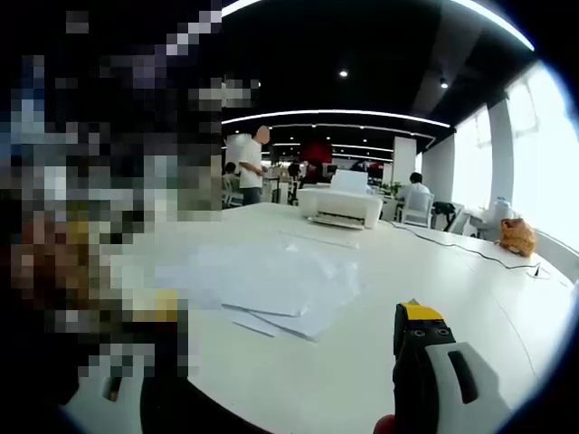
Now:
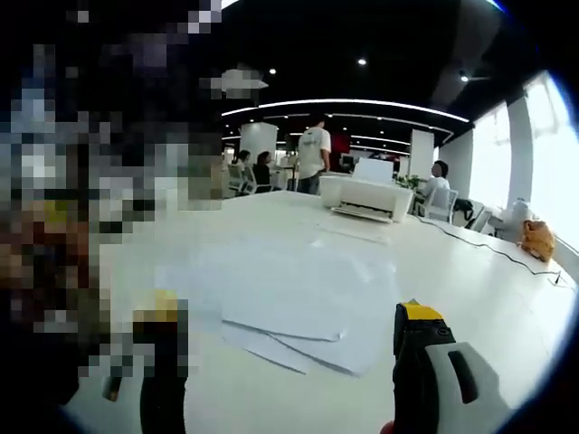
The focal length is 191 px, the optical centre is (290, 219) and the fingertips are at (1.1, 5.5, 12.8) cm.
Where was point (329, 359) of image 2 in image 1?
[292, 327]
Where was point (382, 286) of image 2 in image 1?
[343, 280]
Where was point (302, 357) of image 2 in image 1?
[272, 326]
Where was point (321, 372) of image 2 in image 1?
[285, 336]
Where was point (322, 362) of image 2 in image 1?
[286, 329]
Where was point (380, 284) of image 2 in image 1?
[342, 279]
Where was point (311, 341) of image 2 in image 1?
[278, 316]
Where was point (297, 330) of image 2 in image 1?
[268, 308]
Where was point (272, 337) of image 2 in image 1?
[250, 313]
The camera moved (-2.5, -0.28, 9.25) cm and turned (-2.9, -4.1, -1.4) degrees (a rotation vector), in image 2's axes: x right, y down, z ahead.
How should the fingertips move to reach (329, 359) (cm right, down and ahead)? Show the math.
Match in image 1: (292, 327)
Lens distortion: too large to triangulate
Depth ≈ 15.8 cm
Right of the camera ≈ 4.2 cm
Down from the camera ≈ 14.8 cm
Offset = (right, down, depth) - fingertips = (4.2, 14.8, 15.8) - (1.1, 5.5, 12.8) = (3.1, 9.3, 3.0) cm
Would closing now pinch that exact spot? no
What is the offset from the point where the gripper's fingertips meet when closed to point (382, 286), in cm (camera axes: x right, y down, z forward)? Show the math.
Match in image 1: (343, 280)
Lens distortion: too large to triangulate
Depth ≈ 29.4 cm
Right of the camera ≈ 16.2 cm
Down from the camera ≈ 11.8 cm
Offset = (right, down, depth) - fingertips = (16.2, 11.8, 29.4) - (1.1, 5.5, 12.8) = (15.1, 6.3, 16.6) cm
Would closing now pinch that exact spot? no
